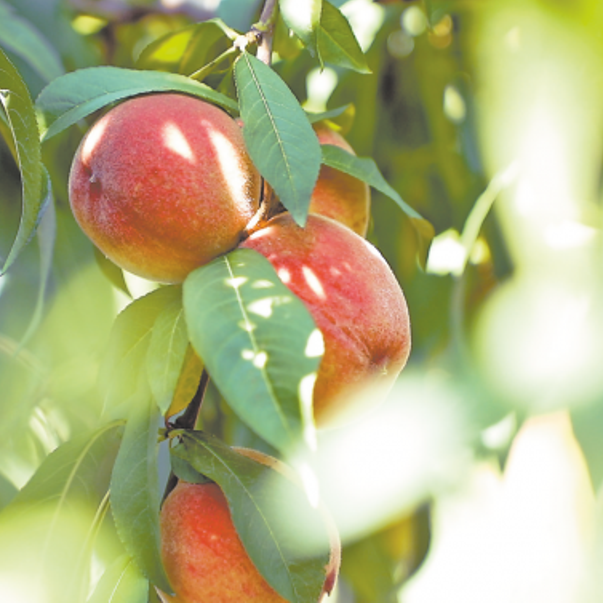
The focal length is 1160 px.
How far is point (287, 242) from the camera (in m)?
0.436
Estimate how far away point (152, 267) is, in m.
0.448
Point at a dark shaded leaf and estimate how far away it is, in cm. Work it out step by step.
Pixel: (256, 344)
Edge pixels: (218, 258), (298, 445)
Apparent span = √((298 − 218)² + (445 − 258)²) = 203 px
Actual span ≈ 6.5 cm
Depth = focal length × actual span ÷ apparent span = 1160 × 6.5 ÷ 203 = 37.1 cm
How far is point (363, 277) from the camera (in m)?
0.440
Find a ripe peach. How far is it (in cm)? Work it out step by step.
Pixel: (341, 303)
Edge pixels: (285, 213), (389, 386)
Apparent span = √((389 − 285)² + (386 − 213)²) = 202 px
Actual span ≈ 7.5 cm
Depth = focal length × actual span ÷ apparent span = 1160 × 7.5 ÷ 202 = 43.1 cm
